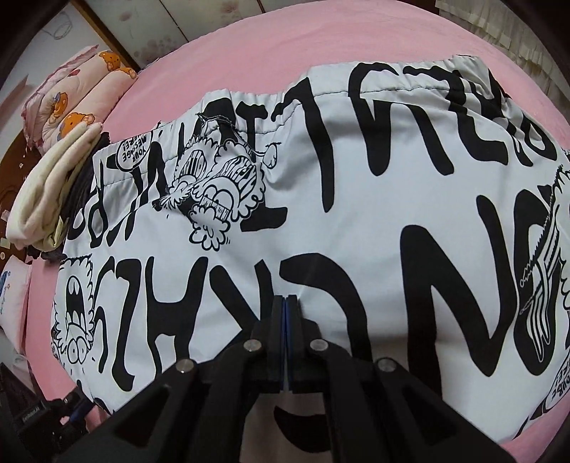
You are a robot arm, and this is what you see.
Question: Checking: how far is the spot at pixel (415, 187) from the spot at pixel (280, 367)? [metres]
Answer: About 0.131 metres.

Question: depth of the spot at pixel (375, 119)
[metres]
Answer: About 0.136 metres.

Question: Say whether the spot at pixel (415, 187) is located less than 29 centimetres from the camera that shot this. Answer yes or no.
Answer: Yes.

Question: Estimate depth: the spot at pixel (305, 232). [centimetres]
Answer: About 14.7 centimetres.

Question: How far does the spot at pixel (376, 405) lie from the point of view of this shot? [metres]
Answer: About 0.057 metres.

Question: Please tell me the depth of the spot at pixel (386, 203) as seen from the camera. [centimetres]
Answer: About 12.8 centimetres.

